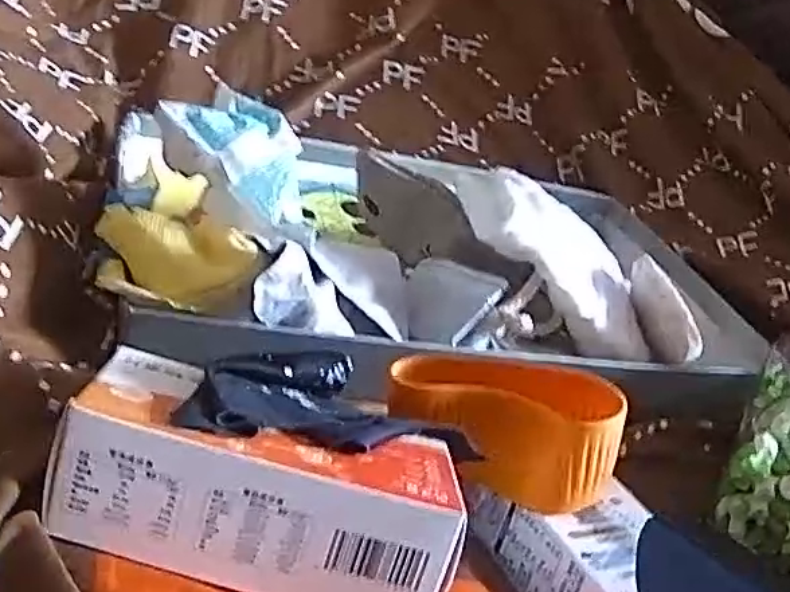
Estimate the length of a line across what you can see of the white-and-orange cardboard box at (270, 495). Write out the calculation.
Actual size ≈ 12.9 cm
Edge pixels: (59, 432), (460, 552)
Size in pixels = √((460 − 59)² + (552 − 432)²) = 419 px
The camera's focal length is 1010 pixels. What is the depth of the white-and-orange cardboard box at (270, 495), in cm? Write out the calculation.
Distance = focal length × actual size ÷ size in pixels = 1010 × 12.9 ÷ 419 = 31.1 cm
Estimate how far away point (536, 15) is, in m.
0.866
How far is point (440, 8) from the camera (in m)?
0.838
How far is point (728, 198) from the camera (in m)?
0.752
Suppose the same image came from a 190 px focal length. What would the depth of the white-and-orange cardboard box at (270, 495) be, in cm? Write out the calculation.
Distance = focal length × actual size ÷ size in pixels = 190 × 12.9 ÷ 419 = 5.8 cm
